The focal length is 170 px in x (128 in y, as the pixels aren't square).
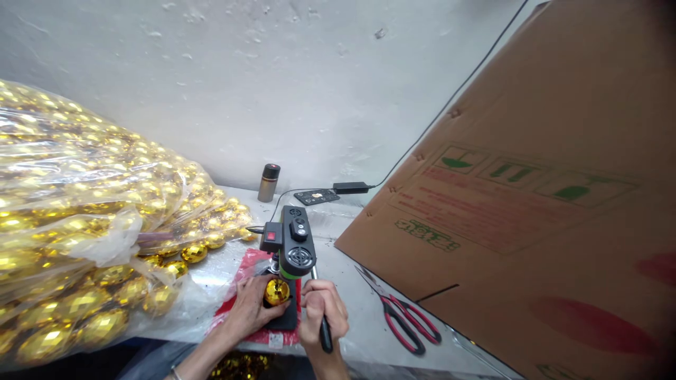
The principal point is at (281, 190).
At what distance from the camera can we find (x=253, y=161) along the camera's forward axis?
0.714 metres

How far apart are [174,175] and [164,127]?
34.3cm

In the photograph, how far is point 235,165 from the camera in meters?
0.737

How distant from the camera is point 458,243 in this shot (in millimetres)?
319

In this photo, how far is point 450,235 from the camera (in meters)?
0.324

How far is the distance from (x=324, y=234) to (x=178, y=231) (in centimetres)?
43.7

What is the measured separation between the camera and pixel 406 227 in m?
0.368

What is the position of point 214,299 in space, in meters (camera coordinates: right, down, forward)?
(-0.137, 0.296, 0.336)

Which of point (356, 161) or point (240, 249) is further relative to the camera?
point (356, 161)

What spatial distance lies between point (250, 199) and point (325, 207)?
1.051 feet

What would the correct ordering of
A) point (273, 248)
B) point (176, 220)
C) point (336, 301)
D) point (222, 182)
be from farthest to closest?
point (222, 182)
point (176, 220)
point (273, 248)
point (336, 301)

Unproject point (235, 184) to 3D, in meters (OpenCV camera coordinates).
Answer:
(-0.231, -0.034, 0.824)

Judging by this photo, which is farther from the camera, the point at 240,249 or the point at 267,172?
the point at 267,172

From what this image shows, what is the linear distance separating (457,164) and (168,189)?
1.889 feet

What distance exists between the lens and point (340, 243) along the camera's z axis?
50.5 centimetres

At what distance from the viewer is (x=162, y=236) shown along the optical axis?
0.305 meters

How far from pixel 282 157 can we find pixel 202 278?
1.890ft

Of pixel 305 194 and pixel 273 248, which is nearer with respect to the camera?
pixel 273 248

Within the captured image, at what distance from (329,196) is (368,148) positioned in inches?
13.36

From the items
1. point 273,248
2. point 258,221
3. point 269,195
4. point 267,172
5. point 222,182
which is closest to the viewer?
point 273,248

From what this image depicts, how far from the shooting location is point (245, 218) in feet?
1.705

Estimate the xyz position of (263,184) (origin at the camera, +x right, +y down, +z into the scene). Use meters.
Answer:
(-0.070, -0.027, 0.640)

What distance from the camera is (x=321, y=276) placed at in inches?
17.31
